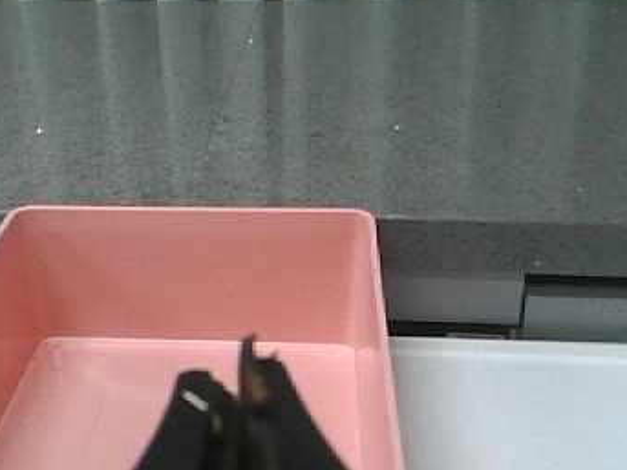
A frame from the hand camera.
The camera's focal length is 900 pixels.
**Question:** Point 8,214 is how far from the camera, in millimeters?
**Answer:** 597 mm, roughly.

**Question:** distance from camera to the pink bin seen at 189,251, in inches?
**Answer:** Somewhere near 23.3 in.

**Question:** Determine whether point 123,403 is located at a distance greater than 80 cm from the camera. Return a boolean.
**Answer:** False

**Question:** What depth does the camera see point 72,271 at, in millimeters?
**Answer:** Roughly 598 mm from the viewpoint.

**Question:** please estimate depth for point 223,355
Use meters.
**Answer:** Around 0.611 m.

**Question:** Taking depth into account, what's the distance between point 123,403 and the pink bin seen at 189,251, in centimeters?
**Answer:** 10.6 cm or so.

